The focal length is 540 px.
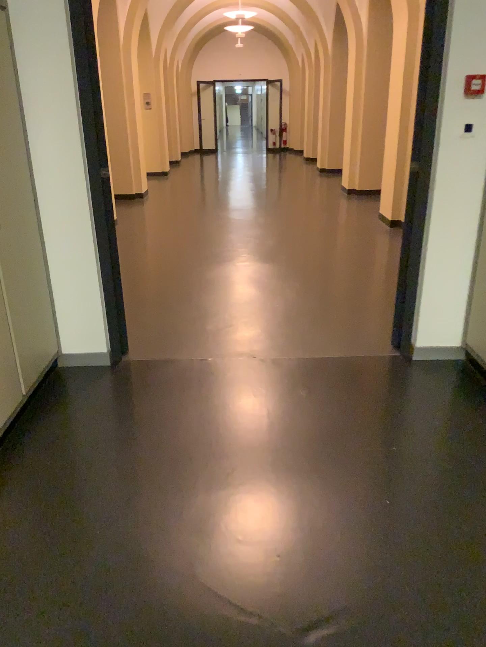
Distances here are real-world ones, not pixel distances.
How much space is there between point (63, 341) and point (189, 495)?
143 centimetres

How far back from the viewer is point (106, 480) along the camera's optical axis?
2.17 meters

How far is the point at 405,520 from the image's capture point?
75.9 inches

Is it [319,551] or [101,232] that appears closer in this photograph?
[319,551]

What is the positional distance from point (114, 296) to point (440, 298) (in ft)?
6.09

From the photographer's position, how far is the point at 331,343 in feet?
11.1

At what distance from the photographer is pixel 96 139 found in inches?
108

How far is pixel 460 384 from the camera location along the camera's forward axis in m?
2.86

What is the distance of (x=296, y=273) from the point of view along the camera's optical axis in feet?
15.6

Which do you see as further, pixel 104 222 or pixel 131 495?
pixel 104 222

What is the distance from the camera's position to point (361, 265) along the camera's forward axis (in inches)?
194

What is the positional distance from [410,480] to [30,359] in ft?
6.06

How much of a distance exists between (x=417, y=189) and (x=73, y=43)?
190 cm

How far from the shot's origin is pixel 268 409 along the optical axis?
2.67 metres

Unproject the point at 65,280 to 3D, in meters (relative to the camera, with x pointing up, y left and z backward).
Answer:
(0.20, 0.98, -2.97)

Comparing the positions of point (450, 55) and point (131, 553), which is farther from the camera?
point (450, 55)

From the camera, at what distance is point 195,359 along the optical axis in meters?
3.22

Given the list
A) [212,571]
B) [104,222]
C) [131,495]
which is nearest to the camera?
[212,571]

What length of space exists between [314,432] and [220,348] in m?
1.05

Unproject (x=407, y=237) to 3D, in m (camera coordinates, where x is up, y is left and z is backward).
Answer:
(0.45, -0.95, -3.08)

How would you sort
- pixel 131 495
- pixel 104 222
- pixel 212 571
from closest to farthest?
1. pixel 212 571
2. pixel 131 495
3. pixel 104 222

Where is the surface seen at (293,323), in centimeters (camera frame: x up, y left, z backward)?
(-5, -36, -372)

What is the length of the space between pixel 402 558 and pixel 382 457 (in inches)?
21.8
